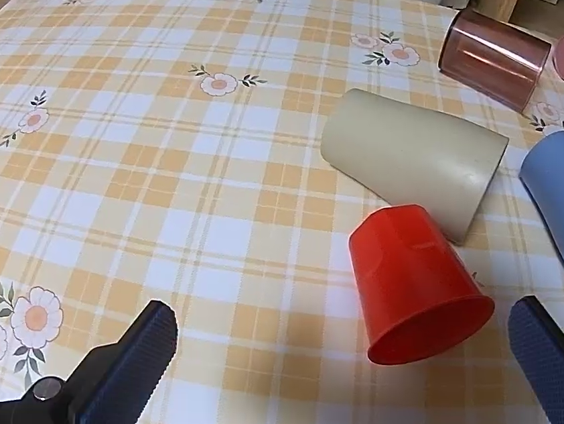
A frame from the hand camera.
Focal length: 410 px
Would the red cup near (423, 304) be cut away before the middle if you cropped the photo bit by bit from its right side? Answer: yes
Which way does the red cup near (423, 304) travel if it's shoved inward, toward the photo's middle, right or left? Answer: left
